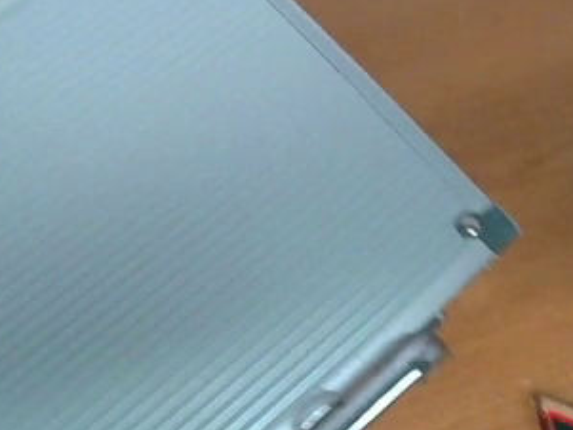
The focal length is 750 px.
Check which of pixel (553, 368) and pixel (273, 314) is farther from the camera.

Pixel (553, 368).

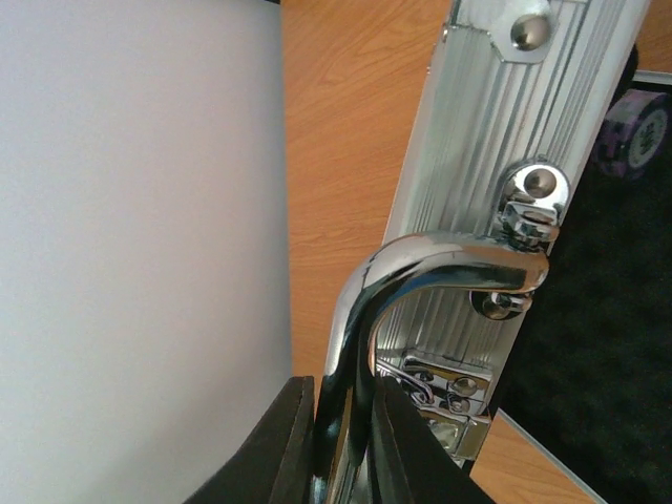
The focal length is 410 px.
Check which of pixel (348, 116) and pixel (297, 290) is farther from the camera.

Pixel (297, 290).

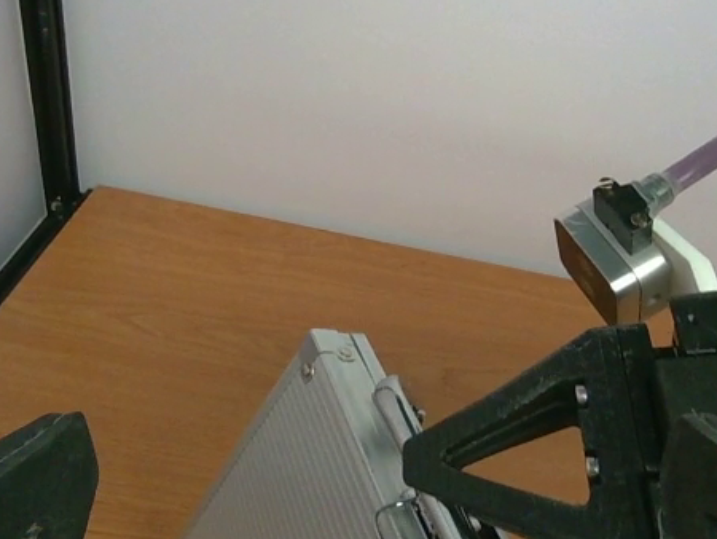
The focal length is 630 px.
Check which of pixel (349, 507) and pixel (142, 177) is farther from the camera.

Pixel (142, 177).

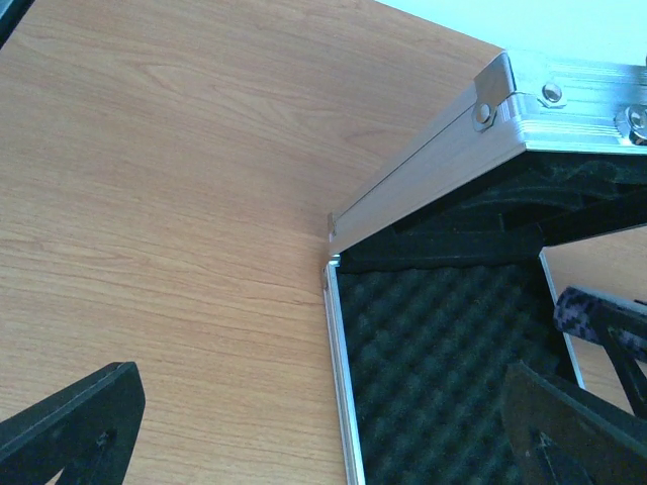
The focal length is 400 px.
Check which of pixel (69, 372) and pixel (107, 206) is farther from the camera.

Pixel (107, 206).

